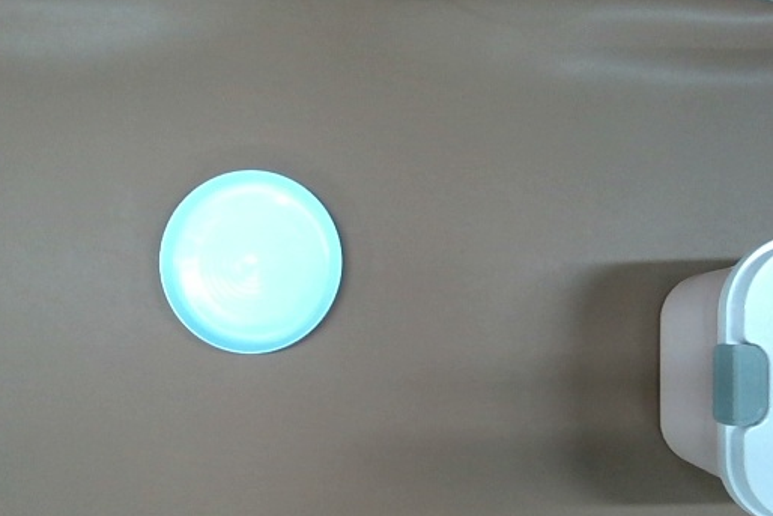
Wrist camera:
1. Width across the light blue plate located at 251,261, please.
a. 57.9 centimeters
b. 32.8 centimeters
c. 18.6 centimeters
d. 10.5 centimeters
c.
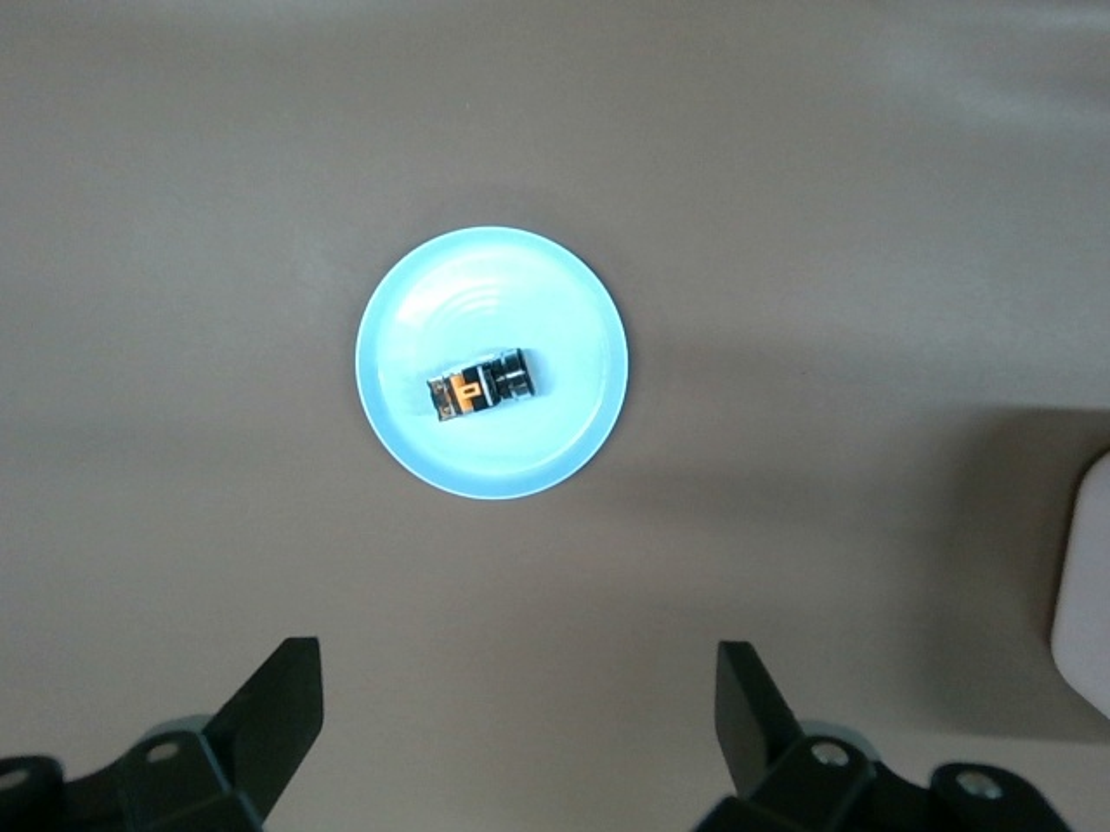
2. Width across the round light-blue plate located at 479,293, please.
a. 18.5 centimeters
b. 8.9 centimeters
a.
